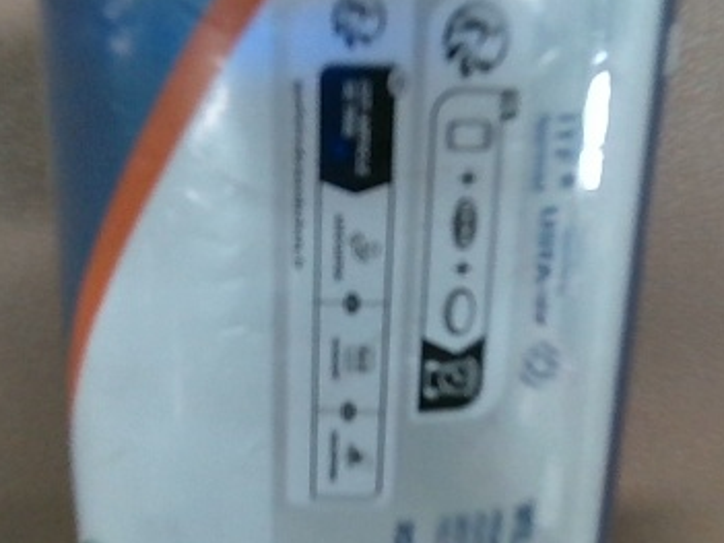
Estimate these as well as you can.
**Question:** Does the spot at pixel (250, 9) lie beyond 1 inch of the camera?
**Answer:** yes

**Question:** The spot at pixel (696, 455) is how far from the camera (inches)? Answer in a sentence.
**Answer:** Along the camera's viewing axis, the spot at pixel (696, 455) is 6.0 inches out.

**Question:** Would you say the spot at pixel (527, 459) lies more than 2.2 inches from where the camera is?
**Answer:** yes

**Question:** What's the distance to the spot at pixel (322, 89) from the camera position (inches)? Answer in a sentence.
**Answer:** The estimated depth of the spot at pixel (322, 89) from the camera is 2.8 inches.

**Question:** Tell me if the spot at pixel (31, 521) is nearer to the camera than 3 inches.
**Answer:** no

